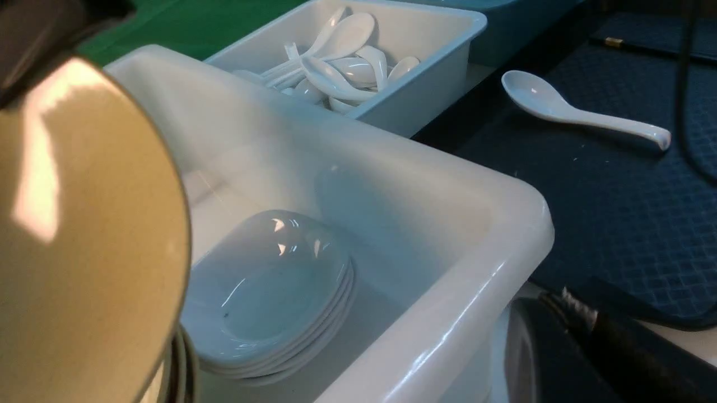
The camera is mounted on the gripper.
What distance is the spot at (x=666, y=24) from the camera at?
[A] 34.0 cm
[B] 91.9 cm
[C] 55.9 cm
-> C
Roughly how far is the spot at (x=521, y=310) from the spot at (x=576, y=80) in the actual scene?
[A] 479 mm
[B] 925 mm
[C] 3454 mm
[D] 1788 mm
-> A
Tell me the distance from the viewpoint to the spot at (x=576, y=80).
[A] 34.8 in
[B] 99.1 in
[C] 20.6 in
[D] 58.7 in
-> C
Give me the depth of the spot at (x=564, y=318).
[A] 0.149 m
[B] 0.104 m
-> B
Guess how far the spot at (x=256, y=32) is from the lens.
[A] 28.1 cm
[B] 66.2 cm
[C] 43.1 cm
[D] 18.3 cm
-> B
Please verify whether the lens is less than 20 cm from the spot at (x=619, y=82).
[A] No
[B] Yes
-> A
